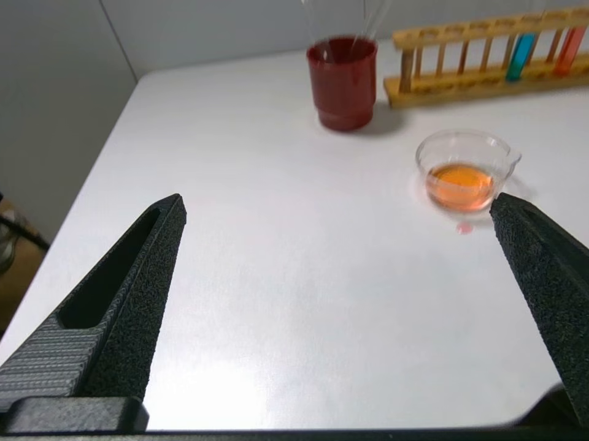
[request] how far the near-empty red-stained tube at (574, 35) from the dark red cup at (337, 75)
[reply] 28.5 centimeters.
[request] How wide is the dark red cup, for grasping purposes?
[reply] 7.4 centimeters.
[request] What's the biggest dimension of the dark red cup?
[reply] 11.3 centimeters.
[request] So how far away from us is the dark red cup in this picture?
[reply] 43.0 centimeters.
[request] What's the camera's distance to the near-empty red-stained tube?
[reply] 45.5 centimeters.
